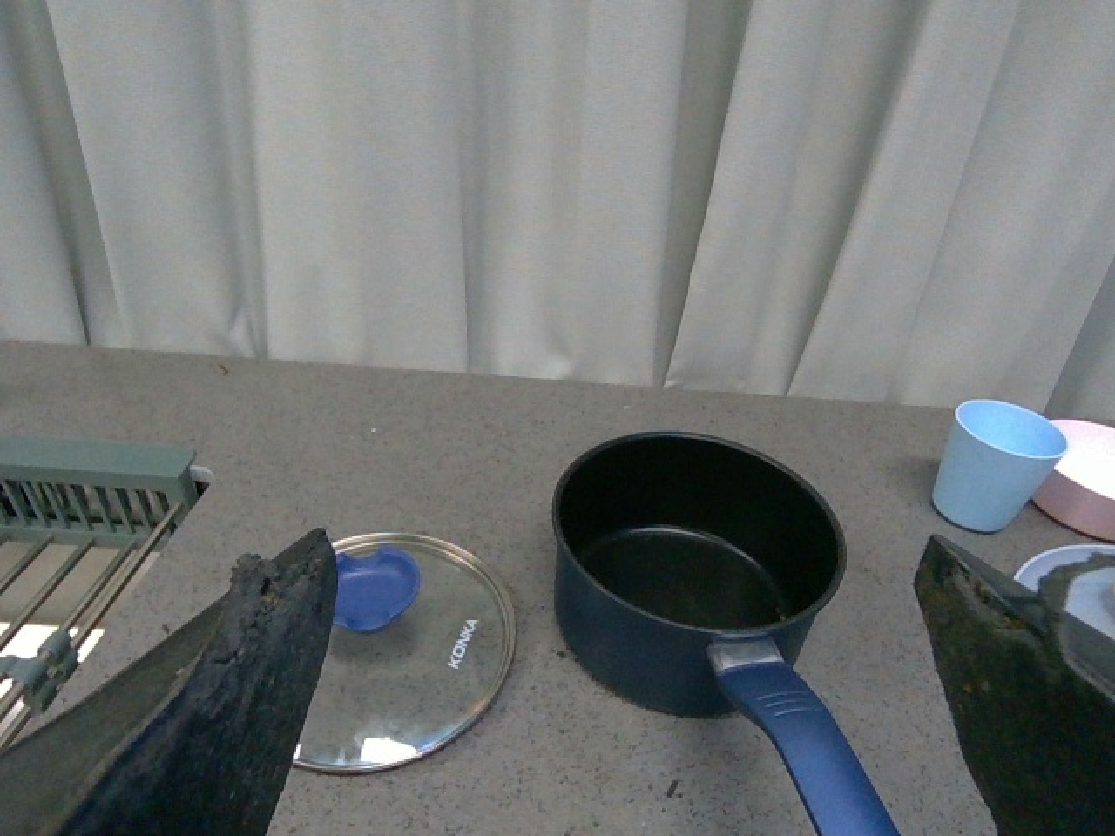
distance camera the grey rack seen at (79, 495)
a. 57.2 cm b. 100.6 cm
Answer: a
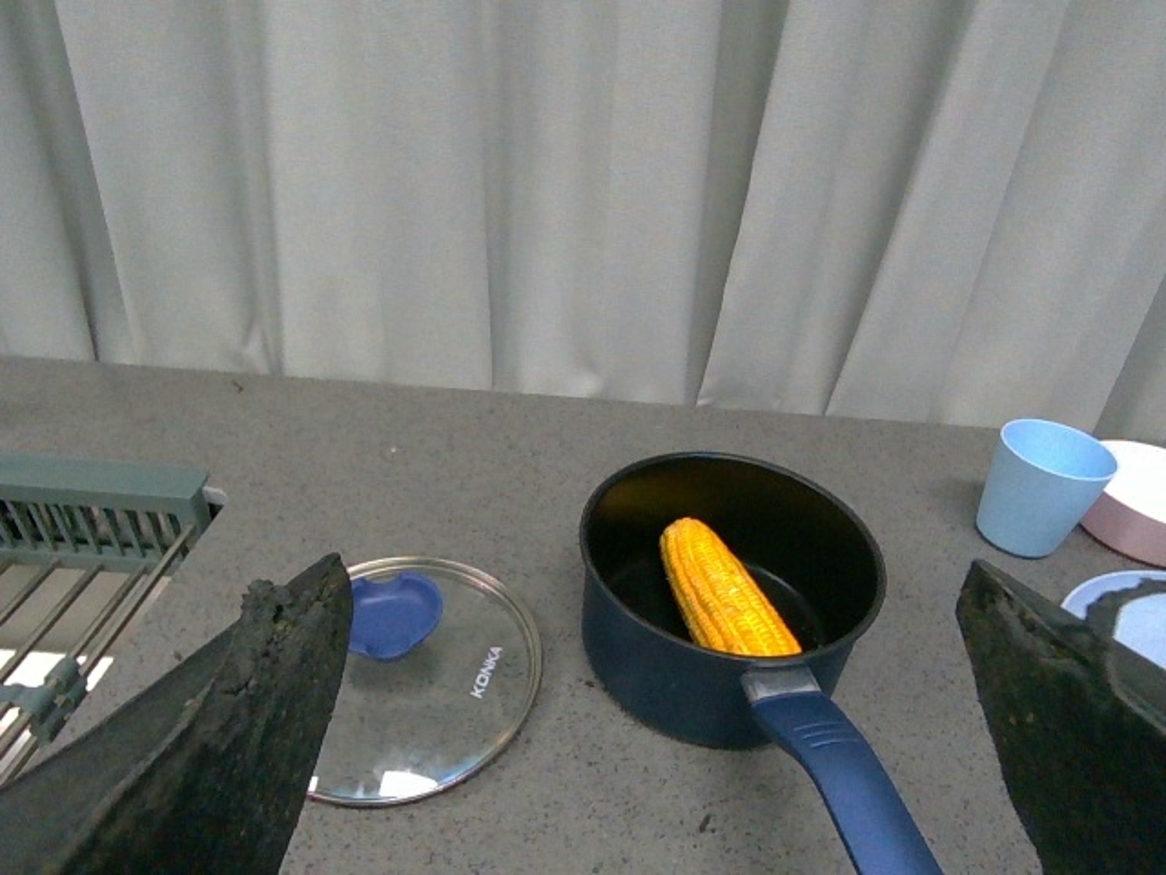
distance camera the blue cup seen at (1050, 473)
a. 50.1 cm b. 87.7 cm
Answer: a
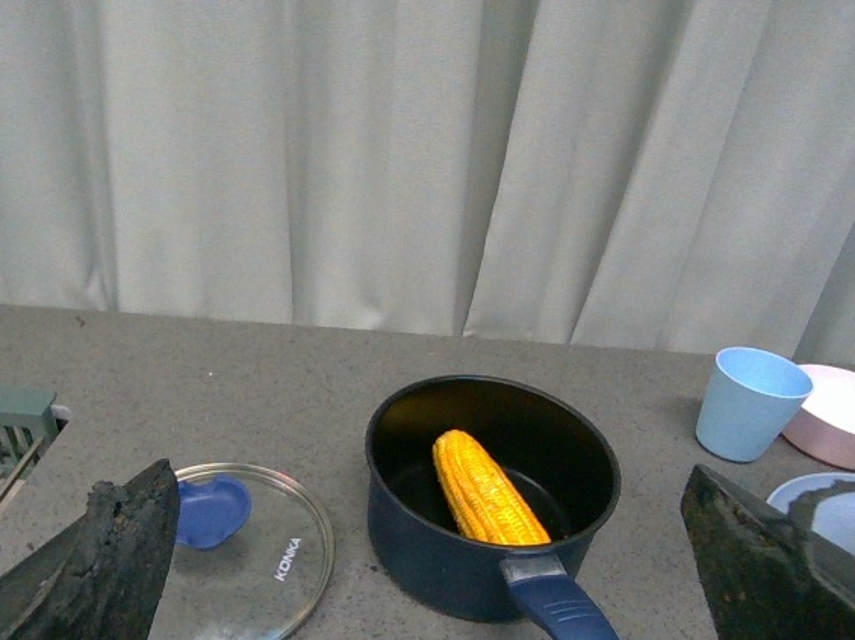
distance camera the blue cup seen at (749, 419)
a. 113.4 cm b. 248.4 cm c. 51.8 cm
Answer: c
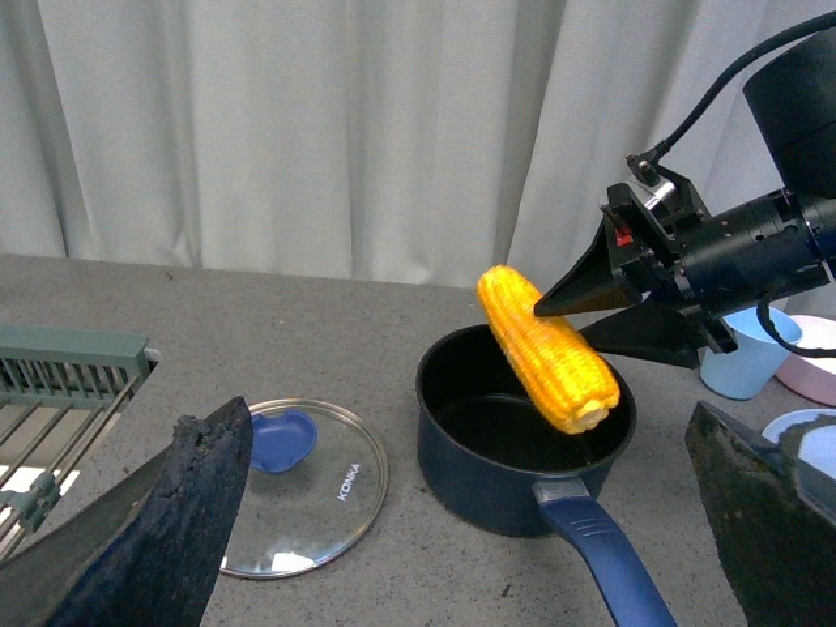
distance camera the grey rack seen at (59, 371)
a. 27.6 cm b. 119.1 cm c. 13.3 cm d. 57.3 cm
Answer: d
